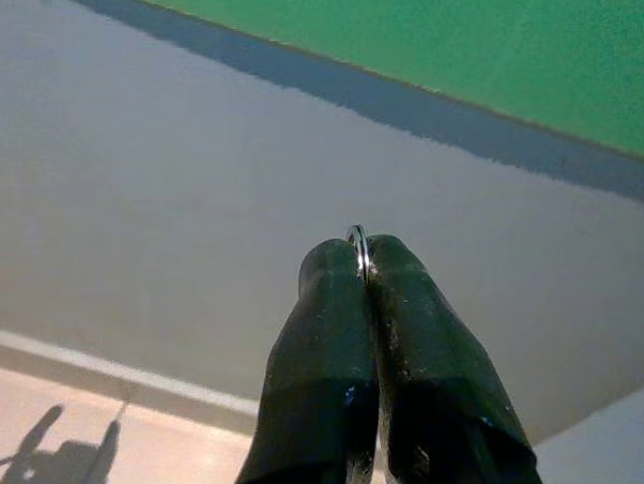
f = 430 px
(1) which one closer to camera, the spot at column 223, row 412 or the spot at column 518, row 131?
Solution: spot at column 518, row 131
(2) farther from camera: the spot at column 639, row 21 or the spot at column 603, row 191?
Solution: spot at column 603, row 191
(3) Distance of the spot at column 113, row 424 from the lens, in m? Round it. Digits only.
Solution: 0.71
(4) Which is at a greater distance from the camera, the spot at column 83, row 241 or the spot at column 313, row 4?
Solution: spot at column 83, row 241
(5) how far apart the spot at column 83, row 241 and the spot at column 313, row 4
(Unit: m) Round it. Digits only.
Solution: 0.38
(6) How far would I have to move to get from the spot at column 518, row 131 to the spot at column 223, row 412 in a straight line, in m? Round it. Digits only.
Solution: 0.63
